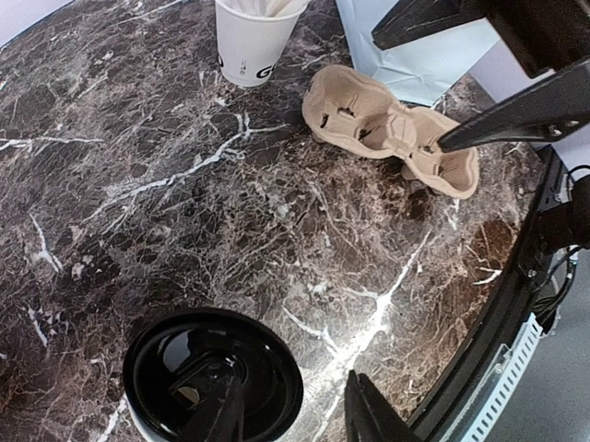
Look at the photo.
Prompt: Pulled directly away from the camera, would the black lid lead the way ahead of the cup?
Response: no

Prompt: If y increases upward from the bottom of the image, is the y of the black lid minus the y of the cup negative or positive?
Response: negative

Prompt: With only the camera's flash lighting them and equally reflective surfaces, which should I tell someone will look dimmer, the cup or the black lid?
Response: the cup

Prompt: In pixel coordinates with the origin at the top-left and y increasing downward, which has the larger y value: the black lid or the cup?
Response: the black lid

